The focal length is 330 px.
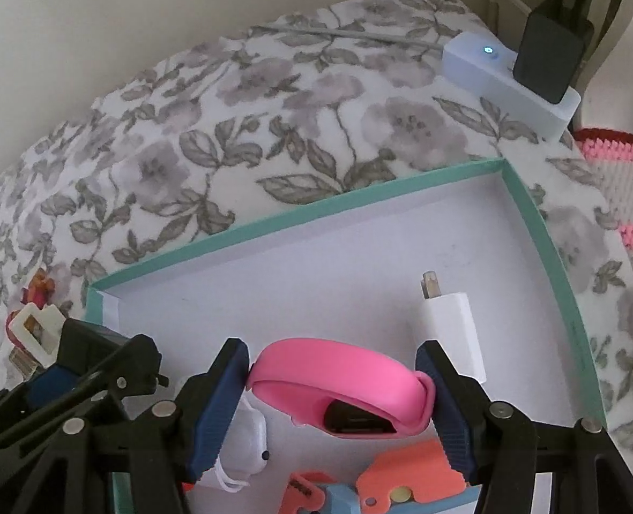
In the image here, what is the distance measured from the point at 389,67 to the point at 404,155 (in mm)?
101

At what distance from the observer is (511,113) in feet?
0.680

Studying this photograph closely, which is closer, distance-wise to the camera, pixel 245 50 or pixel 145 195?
pixel 145 195

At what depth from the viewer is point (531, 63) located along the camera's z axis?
16.0 centimetres

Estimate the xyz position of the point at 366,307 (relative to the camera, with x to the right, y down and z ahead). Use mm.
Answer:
(28, 28, 182)

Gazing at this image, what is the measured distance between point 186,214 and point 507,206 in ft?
0.733

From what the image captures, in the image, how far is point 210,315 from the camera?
20.0cm

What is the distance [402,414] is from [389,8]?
0.386 meters

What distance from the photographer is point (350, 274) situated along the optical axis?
19.0 centimetres

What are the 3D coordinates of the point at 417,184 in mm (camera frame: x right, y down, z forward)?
(57, -41, 177)

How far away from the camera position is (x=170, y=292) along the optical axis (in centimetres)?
21.2

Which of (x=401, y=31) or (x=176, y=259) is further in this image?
(x=401, y=31)

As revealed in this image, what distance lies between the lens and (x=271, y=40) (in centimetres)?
29.9

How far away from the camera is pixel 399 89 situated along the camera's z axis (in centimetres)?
23.6

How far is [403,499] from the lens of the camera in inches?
4.88

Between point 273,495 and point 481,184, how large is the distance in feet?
0.735

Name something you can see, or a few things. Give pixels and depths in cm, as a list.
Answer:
- power strip (482, 68): 19.8 cm
- pink wristband (322, 364): 8.8 cm
- white earbud case (247, 443): 15.6 cm
- black adapter (550, 51): 13.9 cm
- white charger plug (451, 335): 12.8 cm

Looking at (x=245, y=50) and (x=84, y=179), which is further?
(x=245, y=50)
